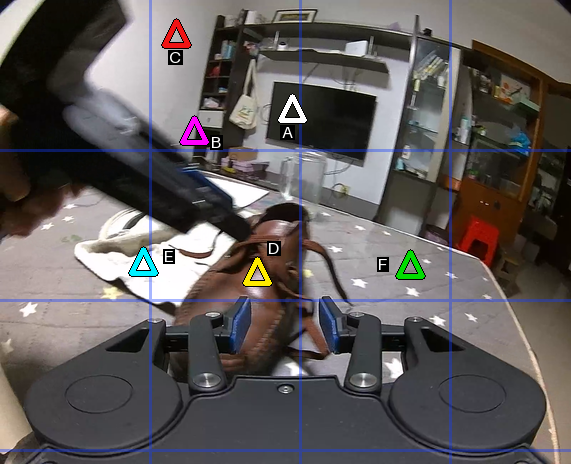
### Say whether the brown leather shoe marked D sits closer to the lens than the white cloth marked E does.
yes

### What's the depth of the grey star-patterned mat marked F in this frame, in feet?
1.5

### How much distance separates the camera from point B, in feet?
8.5

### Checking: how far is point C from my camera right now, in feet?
5.8

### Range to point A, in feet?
7.8

